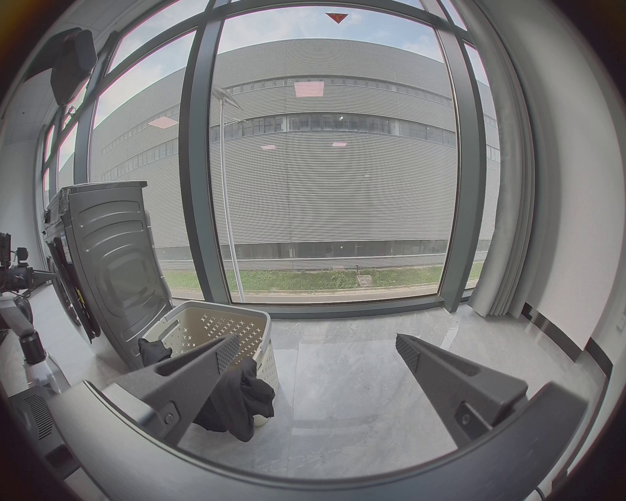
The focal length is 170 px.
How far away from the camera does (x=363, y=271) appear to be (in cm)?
95.3

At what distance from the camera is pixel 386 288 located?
0.993 metres

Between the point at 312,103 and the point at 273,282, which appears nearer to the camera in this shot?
the point at 312,103

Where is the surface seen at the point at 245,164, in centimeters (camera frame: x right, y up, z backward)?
(-33.5, 43.0, -75.6)

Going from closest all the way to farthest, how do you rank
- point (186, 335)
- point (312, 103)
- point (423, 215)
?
1. point (186, 335)
2. point (312, 103)
3. point (423, 215)

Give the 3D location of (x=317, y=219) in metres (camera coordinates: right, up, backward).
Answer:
(0.022, 0.157, -0.854)

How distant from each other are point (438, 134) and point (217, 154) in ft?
3.929

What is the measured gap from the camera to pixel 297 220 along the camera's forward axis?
854 mm

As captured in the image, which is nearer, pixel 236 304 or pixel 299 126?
pixel 299 126

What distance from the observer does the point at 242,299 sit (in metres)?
1.010

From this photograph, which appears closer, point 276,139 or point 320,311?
point 276,139

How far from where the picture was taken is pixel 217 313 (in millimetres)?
528

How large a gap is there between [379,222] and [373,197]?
13.6cm

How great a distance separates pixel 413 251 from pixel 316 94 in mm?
995

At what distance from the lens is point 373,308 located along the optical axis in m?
0.955

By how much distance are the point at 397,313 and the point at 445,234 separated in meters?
0.578

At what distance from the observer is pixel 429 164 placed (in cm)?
75.4

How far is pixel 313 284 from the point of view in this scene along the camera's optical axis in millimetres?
976

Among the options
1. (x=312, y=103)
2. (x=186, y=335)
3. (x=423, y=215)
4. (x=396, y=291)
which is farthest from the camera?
(x=396, y=291)

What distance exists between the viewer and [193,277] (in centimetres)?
94.8

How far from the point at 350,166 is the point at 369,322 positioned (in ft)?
2.773

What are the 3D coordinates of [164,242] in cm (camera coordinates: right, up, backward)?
(-96.2, 5.2, -87.4)

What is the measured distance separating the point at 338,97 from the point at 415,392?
1.336m
